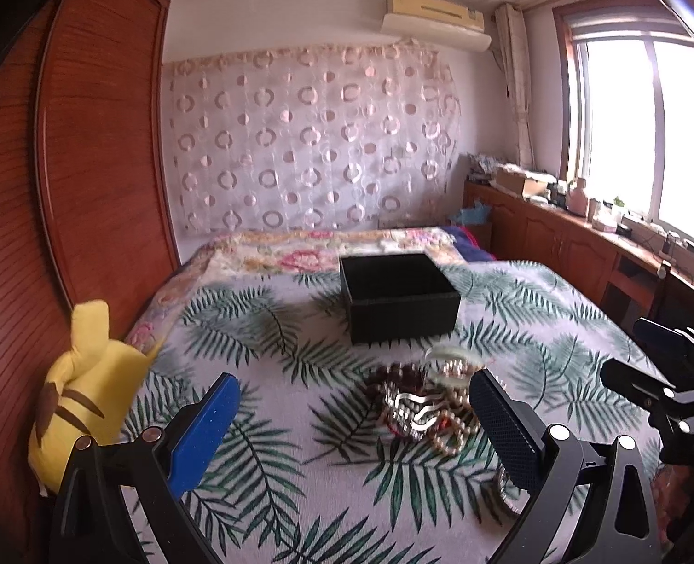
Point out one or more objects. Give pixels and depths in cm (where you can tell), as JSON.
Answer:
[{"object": "yellow plush toy", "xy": [86, 386]}, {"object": "wooden wardrobe", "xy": [79, 174]}, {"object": "open black box", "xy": [398, 296]}, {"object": "wooden cabinet", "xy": [585, 238], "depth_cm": 105.6}, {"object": "floral quilt", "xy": [316, 260], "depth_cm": 127.6}]

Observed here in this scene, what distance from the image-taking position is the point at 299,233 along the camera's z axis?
1.524 meters

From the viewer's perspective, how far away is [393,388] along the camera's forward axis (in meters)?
0.235

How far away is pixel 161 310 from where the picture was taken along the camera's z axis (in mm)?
788

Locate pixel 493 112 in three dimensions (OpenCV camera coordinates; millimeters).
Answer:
(1262, -1506, 1906)

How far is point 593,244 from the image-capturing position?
100.7 cm

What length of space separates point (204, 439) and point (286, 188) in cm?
217.3

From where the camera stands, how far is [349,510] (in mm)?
156

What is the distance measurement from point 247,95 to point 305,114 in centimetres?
48.0

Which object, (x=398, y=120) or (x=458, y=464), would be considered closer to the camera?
(x=458, y=464)

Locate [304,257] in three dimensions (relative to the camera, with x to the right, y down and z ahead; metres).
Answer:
(-0.197, -0.113, 1.302)

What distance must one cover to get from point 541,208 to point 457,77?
4.390 ft

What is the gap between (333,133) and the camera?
1.919 metres

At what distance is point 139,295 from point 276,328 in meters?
0.895

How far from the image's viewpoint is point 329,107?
181.7 cm

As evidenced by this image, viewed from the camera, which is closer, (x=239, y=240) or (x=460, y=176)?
(x=239, y=240)

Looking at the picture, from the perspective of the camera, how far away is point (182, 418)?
0.072 m

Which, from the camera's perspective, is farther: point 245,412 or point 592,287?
point 592,287
